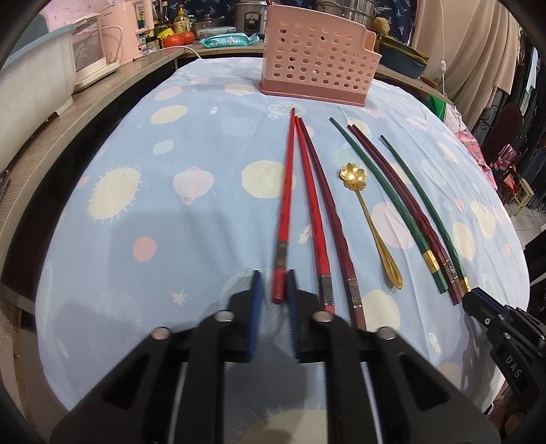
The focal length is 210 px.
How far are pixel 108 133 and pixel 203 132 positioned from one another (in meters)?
0.194

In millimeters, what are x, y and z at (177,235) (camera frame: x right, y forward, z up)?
(-67, 136, -10)

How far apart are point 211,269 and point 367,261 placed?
0.350 feet

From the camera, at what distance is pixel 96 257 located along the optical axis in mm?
117

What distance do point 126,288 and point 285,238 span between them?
11.6cm

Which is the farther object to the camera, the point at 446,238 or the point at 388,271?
the point at 446,238

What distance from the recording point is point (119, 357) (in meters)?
0.083

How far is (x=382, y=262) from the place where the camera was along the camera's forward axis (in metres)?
0.138

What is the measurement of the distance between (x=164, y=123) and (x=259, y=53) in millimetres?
507

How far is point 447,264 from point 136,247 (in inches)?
10.00

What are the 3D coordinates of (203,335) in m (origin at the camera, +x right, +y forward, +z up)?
(-0.024, 0.061, -0.038)

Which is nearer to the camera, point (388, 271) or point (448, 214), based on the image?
point (388, 271)

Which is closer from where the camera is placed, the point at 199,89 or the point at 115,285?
the point at 115,285

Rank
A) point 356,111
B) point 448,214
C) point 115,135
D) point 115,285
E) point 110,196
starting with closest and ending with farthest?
point 115,285 → point 110,196 → point 448,214 → point 115,135 → point 356,111

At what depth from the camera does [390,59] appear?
575 mm

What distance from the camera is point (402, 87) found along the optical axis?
0.596 m

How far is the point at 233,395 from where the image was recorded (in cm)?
8.3

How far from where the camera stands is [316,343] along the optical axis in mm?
66

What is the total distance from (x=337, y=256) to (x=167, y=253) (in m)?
0.116

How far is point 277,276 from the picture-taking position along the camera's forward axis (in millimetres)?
126

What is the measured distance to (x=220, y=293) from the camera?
0.118m

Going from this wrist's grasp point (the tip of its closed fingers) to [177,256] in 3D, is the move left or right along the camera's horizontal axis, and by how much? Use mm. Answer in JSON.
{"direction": "left", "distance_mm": 63}

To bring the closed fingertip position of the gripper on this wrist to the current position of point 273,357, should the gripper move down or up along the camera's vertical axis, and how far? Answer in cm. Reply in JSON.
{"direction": "down", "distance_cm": 4.1}

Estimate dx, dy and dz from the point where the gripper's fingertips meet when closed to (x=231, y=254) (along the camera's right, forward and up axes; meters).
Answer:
(-0.027, 0.002, 0.014)

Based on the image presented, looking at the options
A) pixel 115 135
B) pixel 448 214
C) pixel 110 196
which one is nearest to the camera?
pixel 110 196

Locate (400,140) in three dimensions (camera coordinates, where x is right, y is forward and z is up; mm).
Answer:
(181, 243, 115)

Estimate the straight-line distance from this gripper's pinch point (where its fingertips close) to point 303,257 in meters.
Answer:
0.023
